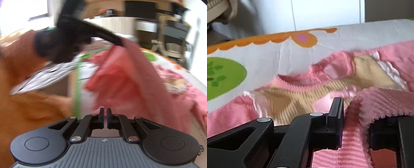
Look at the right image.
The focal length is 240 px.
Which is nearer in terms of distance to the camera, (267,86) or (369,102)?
(369,102)

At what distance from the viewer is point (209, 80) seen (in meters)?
0.44

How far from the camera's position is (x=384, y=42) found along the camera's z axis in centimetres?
45.0

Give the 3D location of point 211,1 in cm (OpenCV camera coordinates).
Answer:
(-50.2, -38.2, 106.4)

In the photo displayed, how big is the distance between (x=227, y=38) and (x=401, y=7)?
3.988ft

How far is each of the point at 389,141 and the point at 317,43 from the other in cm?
38.9

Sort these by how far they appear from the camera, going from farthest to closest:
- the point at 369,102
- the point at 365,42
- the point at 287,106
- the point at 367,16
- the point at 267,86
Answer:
1. the point at 367,16
2. the point at 365,42
3. the point at 267,86
4. the point at 287,106
5. the point at 369,102

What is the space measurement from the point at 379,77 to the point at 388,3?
70.7 cm

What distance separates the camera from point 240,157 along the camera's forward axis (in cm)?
7.5

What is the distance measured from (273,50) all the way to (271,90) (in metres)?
0.13

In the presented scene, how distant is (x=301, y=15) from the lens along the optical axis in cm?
108.9

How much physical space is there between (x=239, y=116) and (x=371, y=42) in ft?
0.93

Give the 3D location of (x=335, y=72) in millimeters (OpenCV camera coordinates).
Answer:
(40, -19, 393)

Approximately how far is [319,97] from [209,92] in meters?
0.21

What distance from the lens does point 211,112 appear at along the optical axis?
371mm

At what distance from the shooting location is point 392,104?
4.38 inches

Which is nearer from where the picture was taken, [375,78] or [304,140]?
[304,140]

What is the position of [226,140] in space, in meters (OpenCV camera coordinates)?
(-0.033, 0.022, 0.087)

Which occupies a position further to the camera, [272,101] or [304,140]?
[272,101]

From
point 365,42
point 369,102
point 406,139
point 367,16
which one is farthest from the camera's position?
point 367,16

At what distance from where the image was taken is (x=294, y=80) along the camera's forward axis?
1.295 ft

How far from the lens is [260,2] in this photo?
1263 mm

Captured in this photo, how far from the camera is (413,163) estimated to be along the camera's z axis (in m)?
0.07
